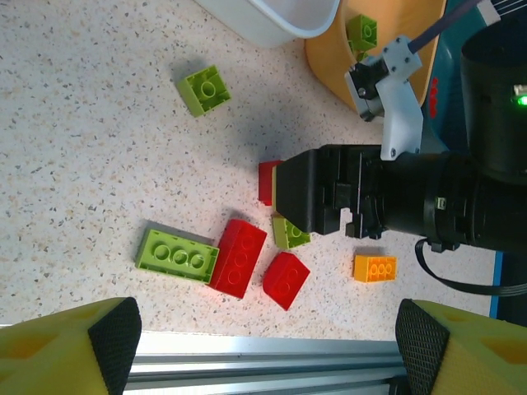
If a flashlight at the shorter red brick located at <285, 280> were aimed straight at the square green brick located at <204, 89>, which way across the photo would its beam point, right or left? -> left
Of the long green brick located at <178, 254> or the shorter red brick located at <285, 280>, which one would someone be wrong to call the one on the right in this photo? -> the long green brick
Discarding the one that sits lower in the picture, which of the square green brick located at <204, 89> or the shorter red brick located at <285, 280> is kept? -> the square green brick
